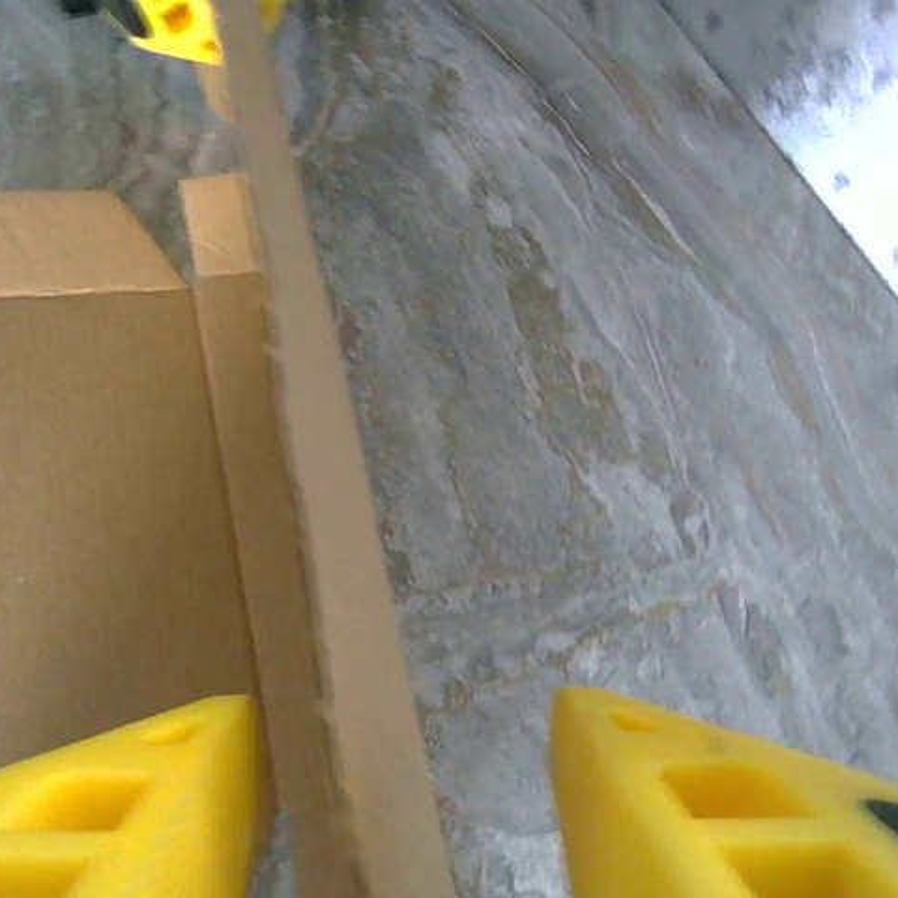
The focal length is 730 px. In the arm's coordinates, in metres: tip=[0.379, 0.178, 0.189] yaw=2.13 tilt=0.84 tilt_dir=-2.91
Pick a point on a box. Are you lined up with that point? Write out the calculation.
Box: pixel (85, 515)
Spot straight below the gripper: (234, 718)
Gap right in the image ≈ -0.054 m
Gap up in the image ≈ 0.067 m
Image right, in the arm's axes = (cos(yaw), sin(yaw)) = (cos(2.13), sin(2.13)) = (-0.531, 0.848)
Image up, in the arm's axes = (-sin(yaw), cos(yaw)) = (-0.848, -0.531)
Move = gap right × image right + gap up × image up = -0.054 × (-0.531, 0.848) + 0.067 × (-0.848, -0.531) = (-0.028, -0.081) m
New position = tip + move = (0.379, 0.178) + (-0.028, -0.081) = (0.351, 0.097) m
Length of the move = √((-0.028)² + (-0.081)²) = 0.086 m
Lined up (within 0.02 m)? 0.086 ≥ 0.02, so no
